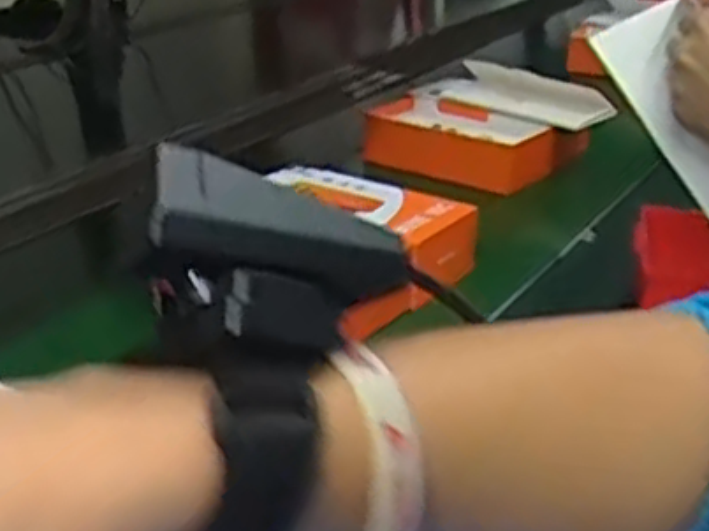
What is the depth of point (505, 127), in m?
1.077
